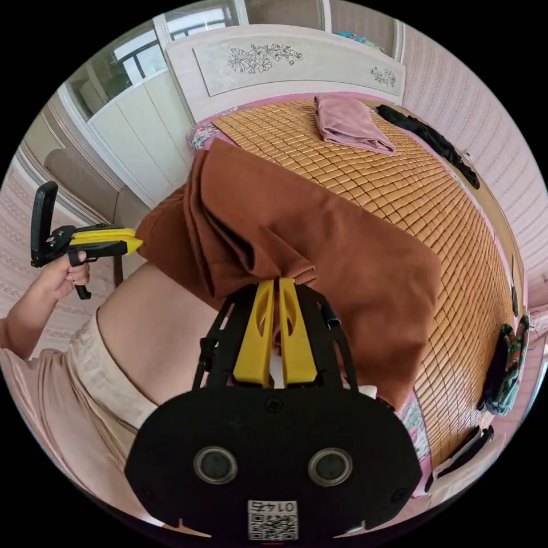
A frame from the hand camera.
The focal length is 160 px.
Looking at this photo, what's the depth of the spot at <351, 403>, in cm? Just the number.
4
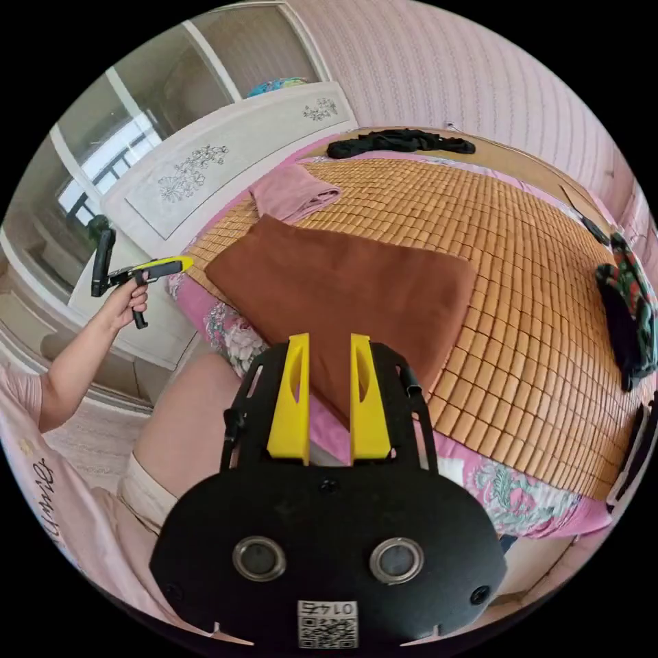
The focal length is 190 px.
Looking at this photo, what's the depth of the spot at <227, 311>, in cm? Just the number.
39
